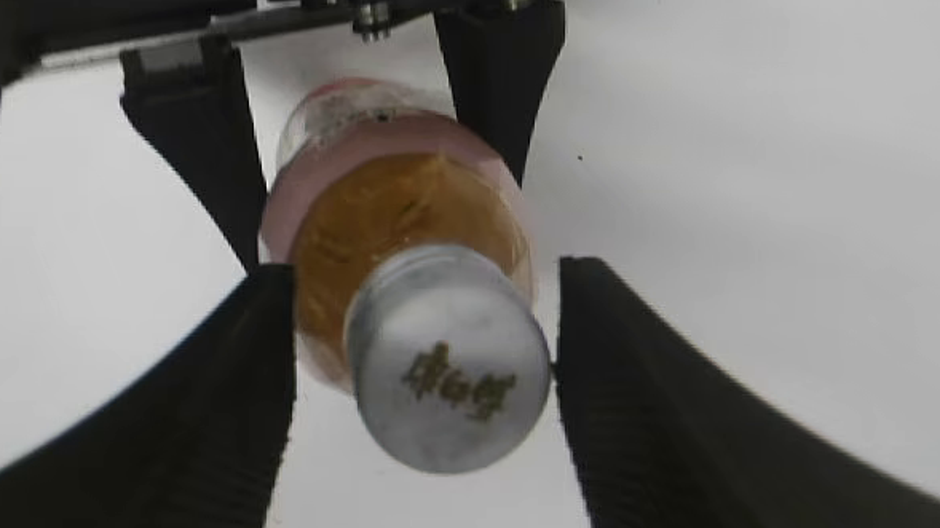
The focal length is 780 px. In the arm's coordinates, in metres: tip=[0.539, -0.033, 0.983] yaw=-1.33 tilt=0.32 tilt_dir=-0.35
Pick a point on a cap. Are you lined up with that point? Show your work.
Cap: pixel (447, 380)
Spot straight below the gripper: (431, 321)
Gap right in the picture ≈ -0.002 m
Gap up in the picture ≈ 0.000 m
Picture right, in the arm's axes = (cos(yaw), sin(yaw)) = (cos(-1.33), sin(-1.33)) = (0.238, -0.971)
Picture up, in the arm's axes = (-sin(yaw), cos(yaw)) = (0.971, 0.238)
Move = gap right * picture right + gap up * picture up = -0.002 * (0.238, -0.971) + 0.000 * (0.971, 0.238) = (0.000, 0.002) m
Target = tip + move = (0.539, -0.033) + (0.000, 0.002) = (0.539, -0.031) m
Distance to move = sqrt(0.000^2 + 0.002^2) = 0.002 m
Lined up (within 0.02 m)? 0.002 < 0.02, so yes
